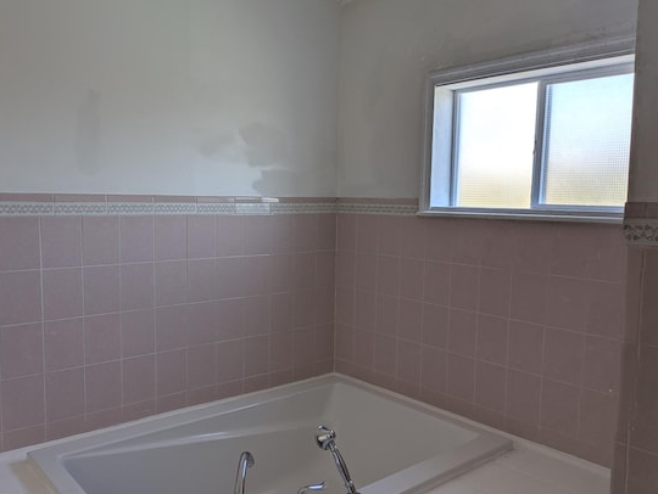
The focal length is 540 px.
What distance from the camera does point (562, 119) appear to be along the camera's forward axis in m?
1.94

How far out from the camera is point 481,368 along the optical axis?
2.16 m

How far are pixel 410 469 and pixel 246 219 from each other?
121 cm

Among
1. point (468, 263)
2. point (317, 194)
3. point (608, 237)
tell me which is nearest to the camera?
point (608, 237)

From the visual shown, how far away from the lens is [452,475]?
180 centimetres

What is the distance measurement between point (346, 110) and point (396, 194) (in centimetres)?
52

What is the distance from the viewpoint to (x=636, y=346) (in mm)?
628

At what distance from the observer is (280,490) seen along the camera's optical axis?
2.33m

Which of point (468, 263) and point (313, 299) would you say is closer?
point (468, 263)

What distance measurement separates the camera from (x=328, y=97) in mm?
2621

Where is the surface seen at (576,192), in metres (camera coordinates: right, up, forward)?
(0.87, 0.19, 1.91)

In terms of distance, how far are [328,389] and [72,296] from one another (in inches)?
49.4

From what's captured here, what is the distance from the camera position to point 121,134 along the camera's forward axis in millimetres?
1989

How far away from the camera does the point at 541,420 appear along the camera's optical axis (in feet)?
6.55

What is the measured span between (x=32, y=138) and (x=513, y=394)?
6.46ft

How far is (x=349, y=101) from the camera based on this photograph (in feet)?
8.58

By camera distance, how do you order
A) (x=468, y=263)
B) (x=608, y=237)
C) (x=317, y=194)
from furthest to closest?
(x=317, y=194) > (x=468, y=263) > (x=608, y=237)

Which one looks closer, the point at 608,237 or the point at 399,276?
the point at 608,237

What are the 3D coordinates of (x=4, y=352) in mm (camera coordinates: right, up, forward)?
(-1110, -360, 1802)

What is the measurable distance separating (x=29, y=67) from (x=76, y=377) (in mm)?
1116

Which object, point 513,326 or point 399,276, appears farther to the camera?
point 399,276

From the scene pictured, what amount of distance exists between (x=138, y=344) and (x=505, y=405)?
1.44 m

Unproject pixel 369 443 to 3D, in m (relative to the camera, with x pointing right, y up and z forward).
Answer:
(0.18, -0.87, 2.42)
